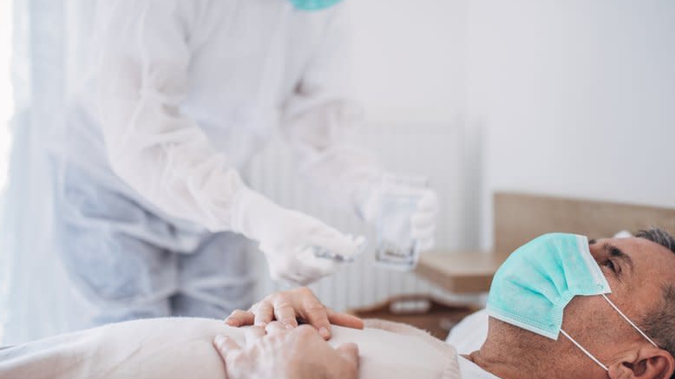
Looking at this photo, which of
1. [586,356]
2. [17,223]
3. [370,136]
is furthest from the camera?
[370,136]

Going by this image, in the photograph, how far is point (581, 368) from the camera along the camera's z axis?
3.16 feet

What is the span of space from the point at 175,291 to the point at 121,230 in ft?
0.82

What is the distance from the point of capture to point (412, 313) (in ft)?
7.91

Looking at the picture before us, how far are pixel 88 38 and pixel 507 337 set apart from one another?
110cm

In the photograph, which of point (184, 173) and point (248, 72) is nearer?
point (184, 173)

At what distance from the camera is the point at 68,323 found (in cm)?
135

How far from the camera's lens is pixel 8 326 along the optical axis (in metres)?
1.24

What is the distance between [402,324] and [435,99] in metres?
1.63

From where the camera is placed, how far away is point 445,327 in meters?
2.31

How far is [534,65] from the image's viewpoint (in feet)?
5.92

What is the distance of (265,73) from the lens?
1394 millimetres

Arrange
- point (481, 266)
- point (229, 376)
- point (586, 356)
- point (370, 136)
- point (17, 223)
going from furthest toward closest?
1. point (370, 136)
2. point (481, 266)
3. point (17, 223)
4. point (586, 356)
5. point (229, 376)

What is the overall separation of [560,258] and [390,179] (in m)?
0.51

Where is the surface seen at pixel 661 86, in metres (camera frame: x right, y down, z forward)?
(0.73, -0.23, 1.29)

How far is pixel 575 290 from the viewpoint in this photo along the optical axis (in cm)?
97

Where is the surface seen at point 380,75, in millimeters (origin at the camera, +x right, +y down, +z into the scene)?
(186, -495, 2431)

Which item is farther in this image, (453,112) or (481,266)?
(453,112)

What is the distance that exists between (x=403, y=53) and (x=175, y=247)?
142cm

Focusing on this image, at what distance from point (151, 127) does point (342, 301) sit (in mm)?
1500

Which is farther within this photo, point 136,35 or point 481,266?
point 481,266

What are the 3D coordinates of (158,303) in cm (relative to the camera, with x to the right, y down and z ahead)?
(-46, 29, 142)

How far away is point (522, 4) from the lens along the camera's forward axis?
1.83 meters
